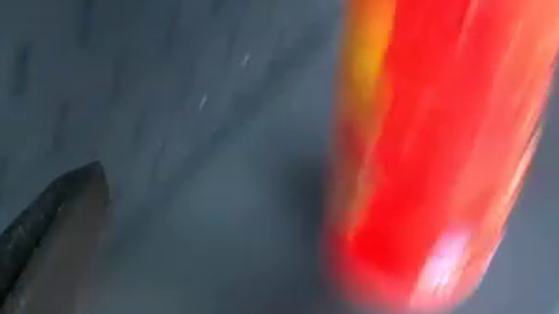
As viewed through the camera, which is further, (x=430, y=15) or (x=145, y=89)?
(x=145, y=89)

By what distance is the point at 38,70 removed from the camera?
17.7cm

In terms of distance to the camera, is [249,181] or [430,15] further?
[249,181]

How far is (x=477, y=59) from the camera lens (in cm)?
12.4

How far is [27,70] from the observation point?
175 millimetres

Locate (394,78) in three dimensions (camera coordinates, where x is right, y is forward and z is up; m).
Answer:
(0.025, 0.134, 0.017)

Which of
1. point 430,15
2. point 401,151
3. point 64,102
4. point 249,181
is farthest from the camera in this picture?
point 249,181

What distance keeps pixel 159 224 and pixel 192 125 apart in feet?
0.134

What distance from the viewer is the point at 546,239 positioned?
0.226 metres

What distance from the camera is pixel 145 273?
22.8cm

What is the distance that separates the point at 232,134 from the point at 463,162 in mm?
131

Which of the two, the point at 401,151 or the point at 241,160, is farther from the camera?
the point at 241,160

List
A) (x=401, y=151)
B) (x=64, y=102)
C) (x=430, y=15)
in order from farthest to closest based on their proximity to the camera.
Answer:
(x=64, y=102) > (x=401, y=151) > (x=430, y=15)

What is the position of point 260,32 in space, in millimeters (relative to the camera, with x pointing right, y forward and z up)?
(-7, 249, 48)

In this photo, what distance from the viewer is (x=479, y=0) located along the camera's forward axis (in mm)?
114

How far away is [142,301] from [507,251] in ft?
0.446

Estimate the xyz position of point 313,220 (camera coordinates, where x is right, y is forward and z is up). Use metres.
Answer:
(0.013, 0.236, -0.025)

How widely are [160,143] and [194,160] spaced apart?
0.074 feet

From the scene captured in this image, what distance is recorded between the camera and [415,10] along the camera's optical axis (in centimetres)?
12.0

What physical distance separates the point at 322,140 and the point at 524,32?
142 millimetres

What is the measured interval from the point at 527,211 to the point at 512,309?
1.68 inches

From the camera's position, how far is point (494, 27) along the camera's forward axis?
11.8 centimetres

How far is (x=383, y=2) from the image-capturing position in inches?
4.86
